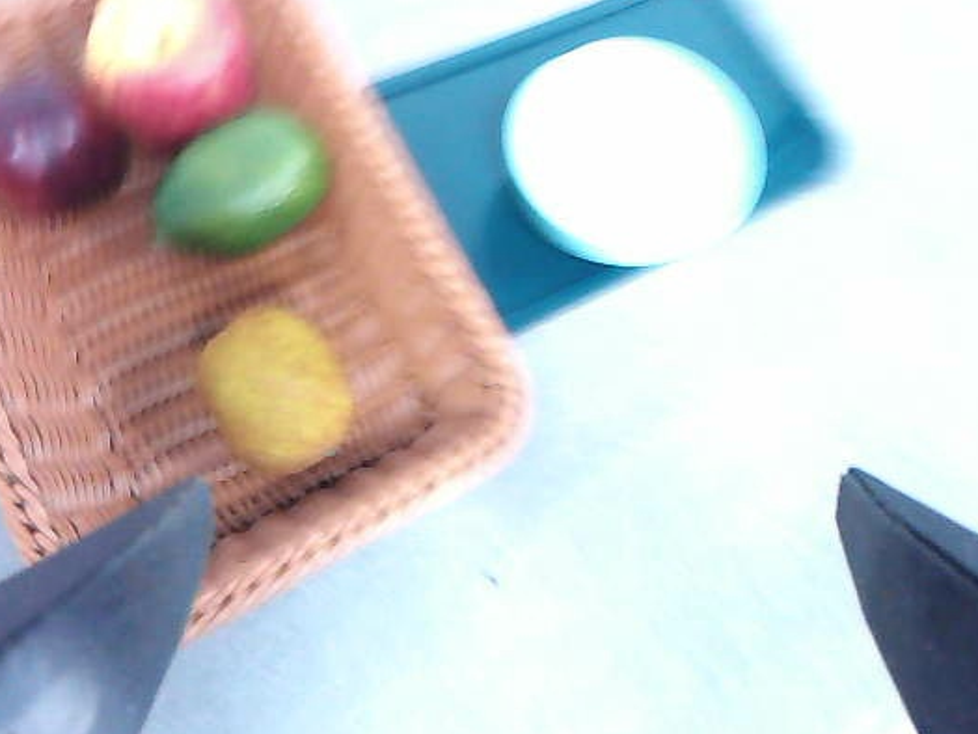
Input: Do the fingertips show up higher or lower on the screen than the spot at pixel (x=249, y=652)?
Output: Higher
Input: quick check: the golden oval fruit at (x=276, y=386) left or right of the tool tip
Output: Left
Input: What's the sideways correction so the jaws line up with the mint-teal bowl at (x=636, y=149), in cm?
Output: 6 cm right
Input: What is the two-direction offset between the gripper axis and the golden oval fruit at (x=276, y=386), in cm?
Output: 10 cm left and 9 cm down
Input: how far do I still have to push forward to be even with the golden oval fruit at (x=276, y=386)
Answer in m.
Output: 0.21 m
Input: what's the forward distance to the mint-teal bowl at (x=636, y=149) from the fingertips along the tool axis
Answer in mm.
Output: 345 mm
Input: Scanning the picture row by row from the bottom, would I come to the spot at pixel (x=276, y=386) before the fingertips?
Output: No
